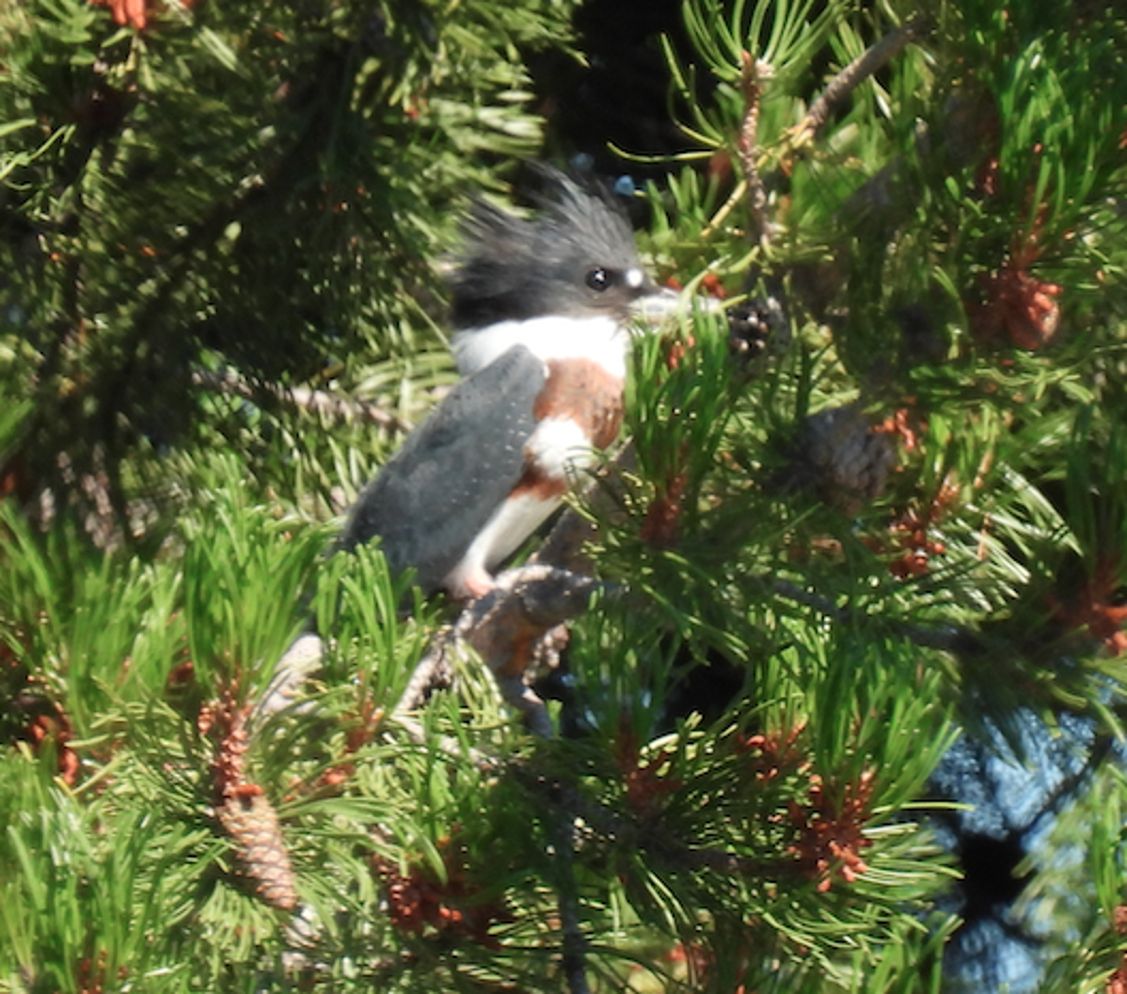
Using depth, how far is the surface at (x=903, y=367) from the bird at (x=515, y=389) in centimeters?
36.3
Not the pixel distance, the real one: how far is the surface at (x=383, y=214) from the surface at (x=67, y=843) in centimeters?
30.9
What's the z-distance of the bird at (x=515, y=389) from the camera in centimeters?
98.7
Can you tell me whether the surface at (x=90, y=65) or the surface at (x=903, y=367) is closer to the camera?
surface at (x=903, y=367)
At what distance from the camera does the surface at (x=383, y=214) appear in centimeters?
82.9
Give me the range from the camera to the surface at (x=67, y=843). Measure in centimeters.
60.9
